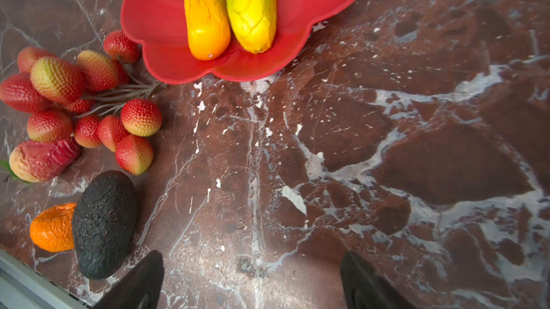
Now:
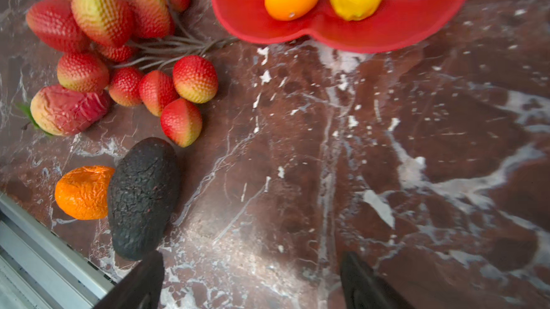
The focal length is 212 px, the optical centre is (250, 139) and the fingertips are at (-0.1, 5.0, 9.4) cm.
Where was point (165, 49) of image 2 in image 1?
[118, 96]
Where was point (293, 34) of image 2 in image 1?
[200, 74]
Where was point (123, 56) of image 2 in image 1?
[83, 107]
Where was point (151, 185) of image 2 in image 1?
[106, 210]
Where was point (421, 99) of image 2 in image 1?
[316, 106]
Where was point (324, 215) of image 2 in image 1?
[254, 214]
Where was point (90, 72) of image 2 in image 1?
[53, 125]
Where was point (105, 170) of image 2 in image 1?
[74, 205]
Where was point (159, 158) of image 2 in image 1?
[113, 187]
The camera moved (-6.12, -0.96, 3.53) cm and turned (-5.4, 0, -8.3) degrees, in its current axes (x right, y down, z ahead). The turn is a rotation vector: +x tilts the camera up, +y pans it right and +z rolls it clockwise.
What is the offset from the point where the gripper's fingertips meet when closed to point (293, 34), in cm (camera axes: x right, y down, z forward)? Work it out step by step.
Match in image 1: (200, 74)
Lens distortion: small
Without the rotation = (200, 74) rotated by (5.4, 0, 8.3) degrees = (210, 45)
Parallax in x = 210 - 293 = -83 px
Pixels from centre = 210 - 250 = -40 px
Depth = (focal length * move right - pixels from centre * move ahead) / parallax = (212 * (-6.12) - (-40) * 3.53) / (-83) = (-1297.44 - (-141.2)) / (-83) = -1156.24 / (-83) = 13.9 cm
Right of the camera ~ 2.9 cm
Down from the camera ~ -6.5 cm
From the fingertips = (right, down, depth) - fingertips = (2.9, -6.5, 13.9) - (-0.1, 5.0, 9.4) = (3.0, -11.5, 4.5) cm
Between the fingers? no
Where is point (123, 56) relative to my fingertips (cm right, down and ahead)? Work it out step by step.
Match in image 1: (83, 107)
Lens distortion: small
Without the rotation = (83, 107) rotated by (5.4, 0, 8.3) degrees = (87, 62)
Parallax in x = 87 - 123 = -36 px
Pixels from centre = 87 - 250 = -163 px
Depth = (focal length * move right - pixels from centre * move ahead) / parallax = (212 * (-6.12) - (-163) * 3.53) / (-36) = (-1297.44 - (-575.39)) / (-36) = -722.05 / (-36) = 20.1 cm
Right of the camera ~ -12.0 cm
Down from the camera ~ -7.4 cm
From the fingertips = (right, down, depth) - fingertips = (-12.0, -7.4, 20.1) - (-0.1, 5.0, 9.4) = (-11.9, -12.4, 10.7) cm
Between the fingers? no
